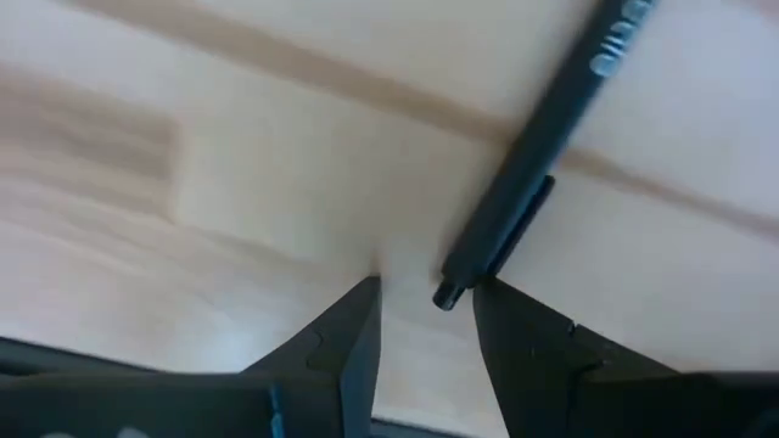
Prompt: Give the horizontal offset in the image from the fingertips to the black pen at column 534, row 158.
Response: 2.3 cm right.

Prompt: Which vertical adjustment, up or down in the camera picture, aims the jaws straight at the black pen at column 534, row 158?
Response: Up.

